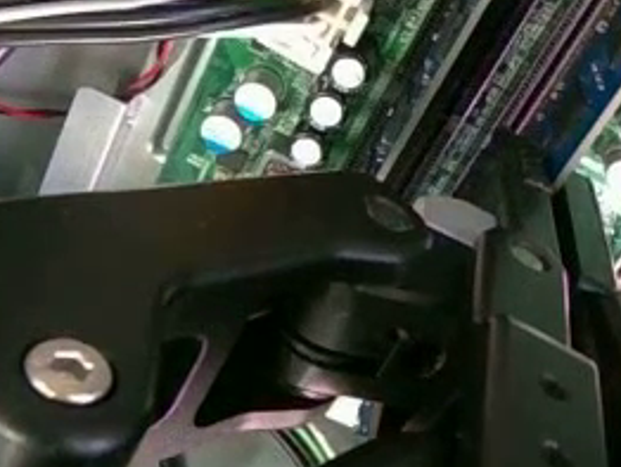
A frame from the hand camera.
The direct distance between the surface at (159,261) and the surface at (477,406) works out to 1.3 inches.
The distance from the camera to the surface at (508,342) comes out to 3.8 inches.
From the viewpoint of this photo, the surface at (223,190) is 4.2 inches away.
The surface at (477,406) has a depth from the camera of 3.4 inches.
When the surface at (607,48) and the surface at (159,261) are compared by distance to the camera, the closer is the surface at (159,261).
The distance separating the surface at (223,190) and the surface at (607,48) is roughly 3.4 inches.
